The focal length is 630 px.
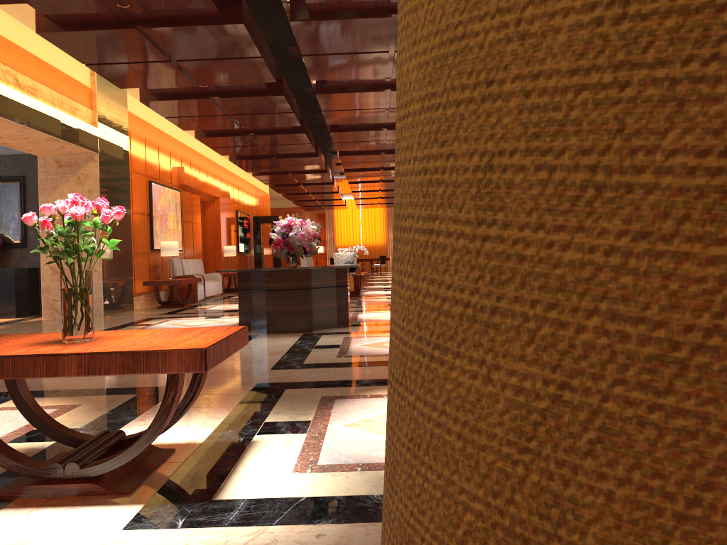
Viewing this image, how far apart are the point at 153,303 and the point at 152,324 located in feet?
15.3

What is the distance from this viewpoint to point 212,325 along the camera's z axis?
8.35 metres

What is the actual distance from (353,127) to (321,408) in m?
9.34

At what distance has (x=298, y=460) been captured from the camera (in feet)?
8.53

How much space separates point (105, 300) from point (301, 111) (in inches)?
240

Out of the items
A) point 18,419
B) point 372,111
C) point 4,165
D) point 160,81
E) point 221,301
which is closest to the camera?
point 18,419

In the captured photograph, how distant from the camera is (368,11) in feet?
21.2

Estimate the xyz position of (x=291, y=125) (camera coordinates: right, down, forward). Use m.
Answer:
(-1.32, -2.22, 11.51)

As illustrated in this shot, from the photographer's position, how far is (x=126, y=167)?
38.5ft

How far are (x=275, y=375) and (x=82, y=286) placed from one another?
2267mm

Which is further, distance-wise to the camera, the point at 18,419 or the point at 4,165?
the point at 4,165

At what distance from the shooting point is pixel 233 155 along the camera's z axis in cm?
1519

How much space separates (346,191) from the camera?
104 feet

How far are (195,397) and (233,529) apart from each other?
32.7 inches

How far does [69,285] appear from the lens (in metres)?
2.46

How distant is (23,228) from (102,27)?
6514mm

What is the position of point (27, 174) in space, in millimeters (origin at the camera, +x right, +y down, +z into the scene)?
(-6223, -1341, 11647)

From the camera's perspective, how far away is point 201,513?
6.84 ft

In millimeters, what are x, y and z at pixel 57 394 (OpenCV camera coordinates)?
(-2018, 970, 4154)

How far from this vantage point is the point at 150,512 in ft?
6.93

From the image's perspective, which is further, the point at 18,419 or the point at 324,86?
the point at 324,86

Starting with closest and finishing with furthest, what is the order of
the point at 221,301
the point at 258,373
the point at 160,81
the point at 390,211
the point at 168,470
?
the point at 168,470 → the point at 258,373 → the point at 160,81 → the point at 221,301 → the point at 390,211

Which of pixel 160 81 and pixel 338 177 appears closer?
pixel 160 81
